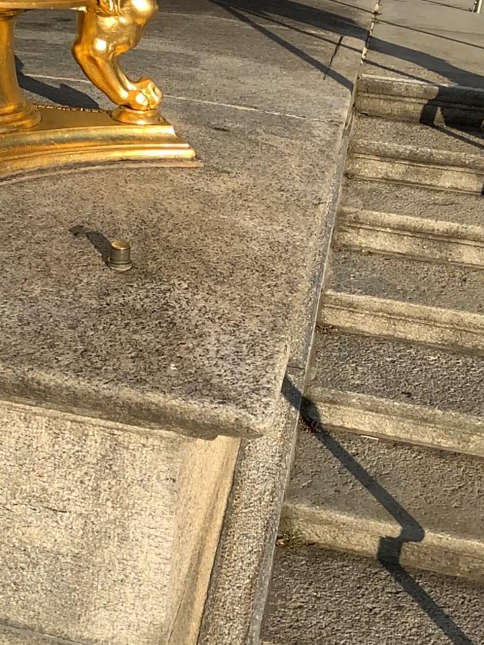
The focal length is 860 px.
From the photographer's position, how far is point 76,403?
1002 millimetres

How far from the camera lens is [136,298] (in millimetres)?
1154

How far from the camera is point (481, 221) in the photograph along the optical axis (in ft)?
9.09

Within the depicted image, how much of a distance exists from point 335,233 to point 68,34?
3.47 feet

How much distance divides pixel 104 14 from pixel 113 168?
0.96ft

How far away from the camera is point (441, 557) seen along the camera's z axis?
2055 mm

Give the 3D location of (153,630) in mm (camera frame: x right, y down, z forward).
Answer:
(-132, 457, 1289)

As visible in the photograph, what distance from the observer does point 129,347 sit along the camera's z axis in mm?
1044

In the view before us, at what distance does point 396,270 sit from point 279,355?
1562 millimetres

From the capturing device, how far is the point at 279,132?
204 centimetres

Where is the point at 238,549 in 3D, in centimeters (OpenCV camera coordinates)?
(-1, 49, 187)

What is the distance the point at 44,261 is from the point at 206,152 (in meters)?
0.68

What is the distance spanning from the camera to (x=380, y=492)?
209cm

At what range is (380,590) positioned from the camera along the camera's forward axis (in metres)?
1.96

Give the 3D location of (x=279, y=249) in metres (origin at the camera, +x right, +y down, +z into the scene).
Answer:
(0.06, -0.11, 1.36)

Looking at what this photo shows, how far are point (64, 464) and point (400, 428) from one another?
1238 millimetres

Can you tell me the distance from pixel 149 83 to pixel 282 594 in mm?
1343

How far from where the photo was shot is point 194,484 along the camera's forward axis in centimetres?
128
